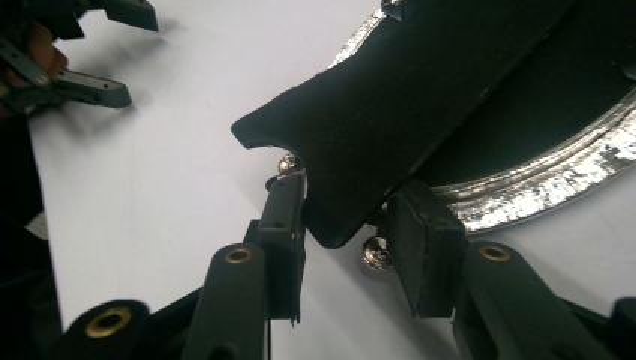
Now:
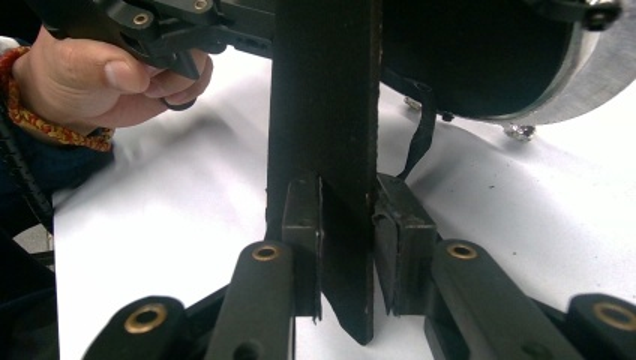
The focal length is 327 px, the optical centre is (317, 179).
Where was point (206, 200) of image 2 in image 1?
[196, 151]
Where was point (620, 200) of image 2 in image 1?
out of view
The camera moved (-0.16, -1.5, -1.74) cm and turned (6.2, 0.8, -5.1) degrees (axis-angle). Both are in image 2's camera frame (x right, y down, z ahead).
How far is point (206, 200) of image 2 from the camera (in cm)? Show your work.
Match in image 1: (196, 151)
Lens distortion: small
With the camera's turn undone = (196, 151) rotated by (-6.2, -0.8, 5.1) degrees = (193, 176)
Parallax in y = 176 - 200 = -24 px
Pixels from centre = 176 - 179 = -3 px
Depth = (focal length * move down - pixels from centre * move ahead) / parallax = (327 * (-1.5) - (-3) * (-1.74)) / (-24) = (-490.5 - 5.22) / (-24) = -495.72 / (-24) = 20.7 cm
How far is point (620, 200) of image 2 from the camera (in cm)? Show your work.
Match in image 1: out of view, so can't triangulate
Estimated depth: about 12.4 cm
